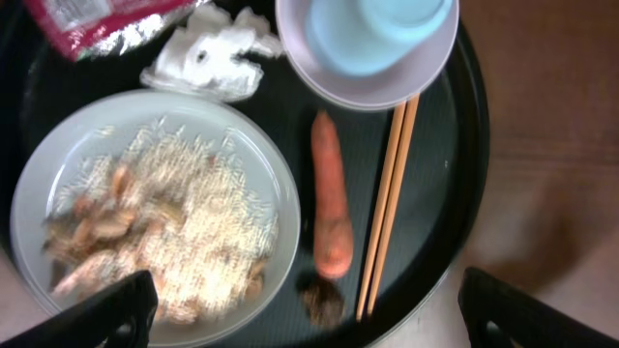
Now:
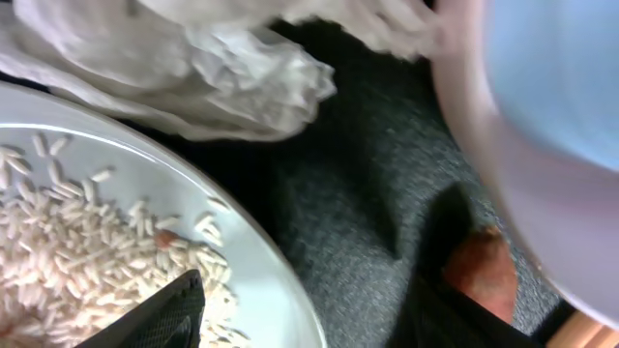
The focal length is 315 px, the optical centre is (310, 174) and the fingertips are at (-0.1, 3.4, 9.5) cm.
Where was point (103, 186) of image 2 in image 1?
[183, 131]
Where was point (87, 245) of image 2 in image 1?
[180, 159]
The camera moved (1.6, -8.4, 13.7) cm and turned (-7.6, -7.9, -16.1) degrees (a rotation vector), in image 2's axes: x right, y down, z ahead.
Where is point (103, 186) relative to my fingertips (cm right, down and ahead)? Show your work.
In image 1: (183, 131)
Lens distortion: small
Corrected for the turn = (183, 131) rotated by (7.6, 7.9, 16.1) degrees = (250, 63)
Shift in x = 250 − 103 = 147 px
Pixels from centre = 250 − 310 = -60 px
Depth = (focal length × move right − pixels from centre × move ahead) ÷ shift = (315 × 1.6 − (-60) × 13.7) ÷ 147 = (504 − (-822)) ÷ 147 = 1326 ÷ 147 = 9.0 cm
Right of the camera = (x − centre x) × depth ÷ focal length = (103 − 310) × 9.0 ÷ 315 = -5.9 cm
Down from the camera = (y − centre y) × depth ÷ focal length = (186 − 174) × 9.0 ÷ 315 = 0.3 cm
Offset = (right, down, depth) − fingertips = (-5.9, 0.3, 9.0) − (-0.1, 3.4, 9.5) = (-5.8, -3.1, -0.5) cm
Between the fingers? no
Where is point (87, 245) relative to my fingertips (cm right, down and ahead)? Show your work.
In image 1: (180, 159)
Lens distortion: small
Corrected for the turn = (180, 159) rotated by (7.6, 7.9, 16.1) degrees = (240, 90)
Shift in y = 90 − 245 = -155 px
Pixels from centre = 90 − 174 = -84 px
Depth = (focal length × move down − pixels from centre × move ahead) ÷ shift = (315 × (-8.4) − (-84) × 13.7) ÷ (-155) = (-2646 − (-1150.8)) ÷ (-155) = -1495.2 ÷ (-155) = 9.6 cm
Right of the camera = (x − centre x) × depth ÷ focal length = (87 − 310) × 9.6 ÷ 315 = -6.8 cm
Down from the camera = (y − centre y) × depth ÷ focal length = (245 − 174) × 9.6 ÷ 315 = 2.2 cm
Offset = (right, down, depth) − fingertips = (-6.8, 2.2, 9.6) − (-0.1, 3.4, 9.5) = (-6.7, -1.2, 0.1) cm
Between the fingers? no
